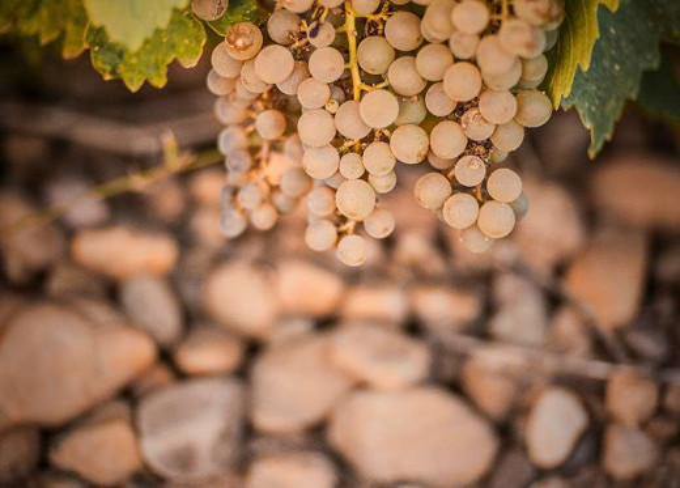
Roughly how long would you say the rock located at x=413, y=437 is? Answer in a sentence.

The estimated length of the rock located at x=413, y=437 is 0.118 m.

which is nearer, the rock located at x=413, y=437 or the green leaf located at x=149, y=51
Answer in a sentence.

Between the green leaf located at x=149, y=51 and the rock located at x=413, y=437, the nearer to the camera turns out to be the green leaf.

